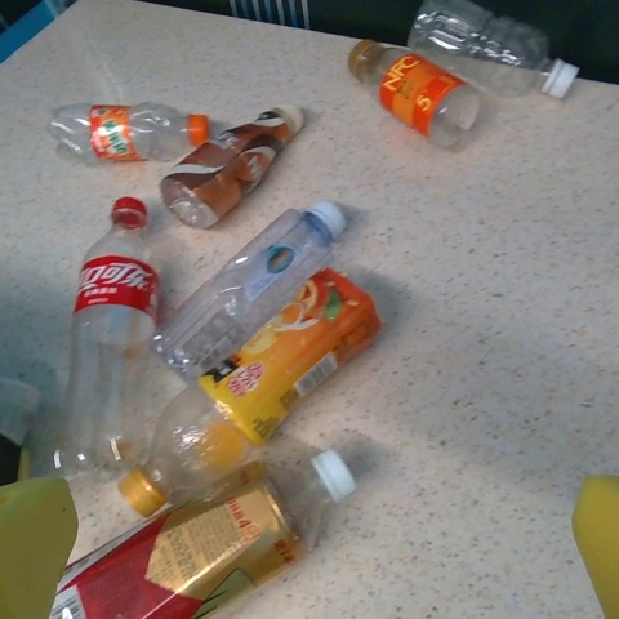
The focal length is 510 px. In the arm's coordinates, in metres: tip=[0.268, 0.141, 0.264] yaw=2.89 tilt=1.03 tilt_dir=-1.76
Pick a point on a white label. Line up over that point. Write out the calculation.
White label: pixel (326, 366)
Spot straight below the gripper: (370, 593)
Error right in the image ≈ -0.020 m
Error up in the image ≈ 0.134 m
Image right, in the arm's axes = (cos(yaw), sin(yaw)) = (cos(2.89), sin(2.89)) = (-0.969, 0.249)
Image up, in the arm's axes = (-sin(yaw), cos(yaw)) = (-0.249, -0.969)
Move = error right × image right + error up × image up = -0.020 × (-0.969, 0.249) + 0.134 × (-0.249, -0.969) = (-0.014, -0.135) m
New position = tip + move = (0.268, 0.141) + (-0.014, -0.135) = (0.254, 0.006) m
Length of the move = √((-0.014)² + (-0.135)²) = 0.136 m
Lined up before the move (within 0.02 m)? 0.136 ≥ 0.02, so no
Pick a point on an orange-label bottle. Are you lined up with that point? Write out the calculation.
Orange-label bottle: pixel (414, 87)
Spot straight below the gripper: (370, 593)
Error right in the image ≈ 0.067 m
Error up in the image ≈ 0.395 m
Image right, in the arm's axes = (cos(yaw), sin(yaw)) = (cos(2.89), sin(2.89)) = (-0.969, 0.249)
Image up, in the arm's axes = (-sin(yaw), cos(yaw)) = (-0.249, -0.969)
Move = error right × image right + error up × image up = 0.067 × (-0.969, 0.249) + 0.395 × (-0.249, -0.969) = (-0.163, -0.366) m
New position = tip + move = (0.268, 0.141) + (-0.163, -0.366) = (0.105, -0.225) m
Length of the move = √((-0.163)² + (-0.366)²) = 0.401 m
Lined up (within 0.02 m)? 0.401 ≥ 0.02, so no
